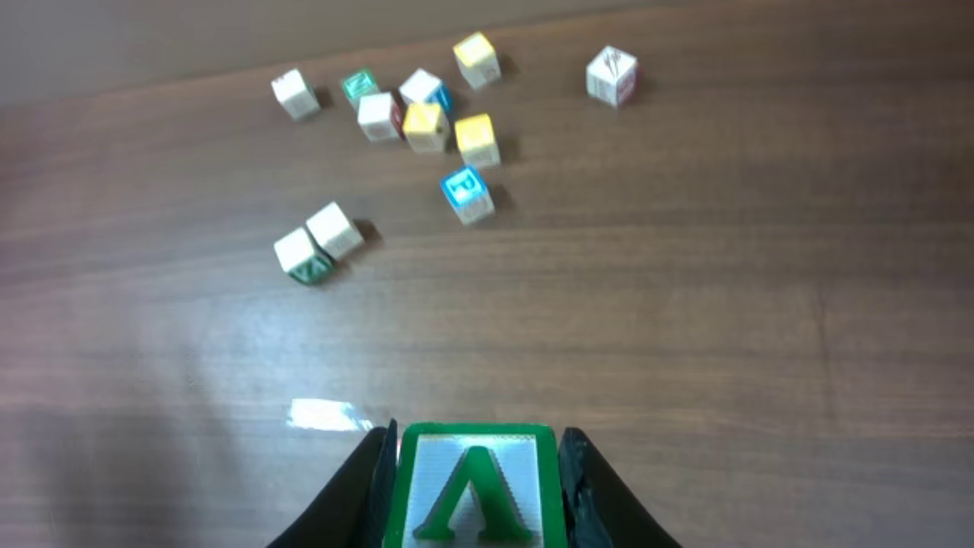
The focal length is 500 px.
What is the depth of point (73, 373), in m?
0.44
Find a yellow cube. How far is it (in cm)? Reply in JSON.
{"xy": [475, 128], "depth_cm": 40.9}
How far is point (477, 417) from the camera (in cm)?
34.7
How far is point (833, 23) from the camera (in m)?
0.41
